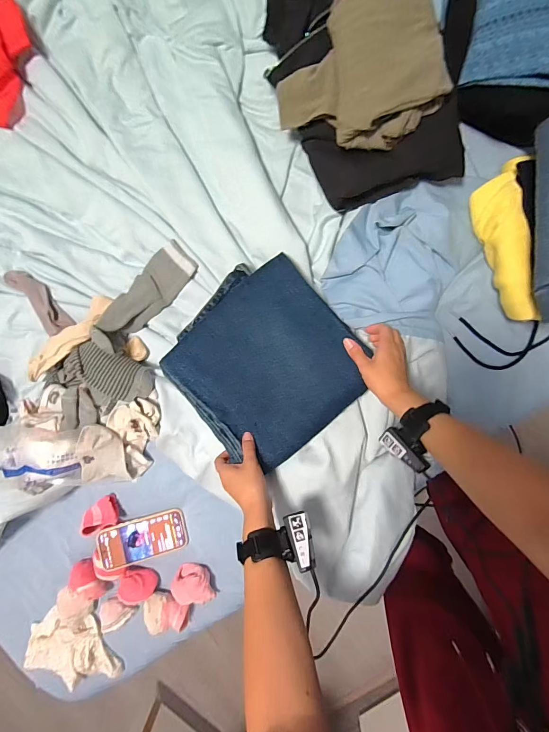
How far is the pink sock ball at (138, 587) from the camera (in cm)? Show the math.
Edges: (118, 585), (158, 585)
Real size across the line of sight ≈ 8.1 cm
Apparent size = 158 − 118 = 40 px
Focal length ≈ 350 px
Depth = focal length × real size ÷ apparent size = 350 × 8.1 ÷ 40 = 70.9 cm
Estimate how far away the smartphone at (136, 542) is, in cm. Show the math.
Edges: (95, 555), (185, 522)
Real size across the line of sight ≈ 18.7 cm
Apparent size = √((185 − 95)² + (555 − 522)²) = 96 px
Depth = focal length × real size ÷ apparent size = 350 × 18.7 ÷ 96 = 68.2 cm
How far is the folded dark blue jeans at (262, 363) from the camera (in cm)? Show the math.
Edges: (211, 298), (324, 429)
Real size across the line of sight ≈ 27.9 cm
Apparent size = √((324 − 211)² + (429 − 298)²) = 173 px
Depth = focal length × real size ÷ apparent size = 350 × 27.9 ÷ 173 = 56.4 cm
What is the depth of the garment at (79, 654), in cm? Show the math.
Edges: (23, 664), (123, 664)
Real size across the line of sight ≈ 21.0 cm
Apparent size = 123 − 23 = 100 px
Depth = focal length × real size ÷ apparent size = 350 × 21.0 ÷ 100 = 73.5 cm
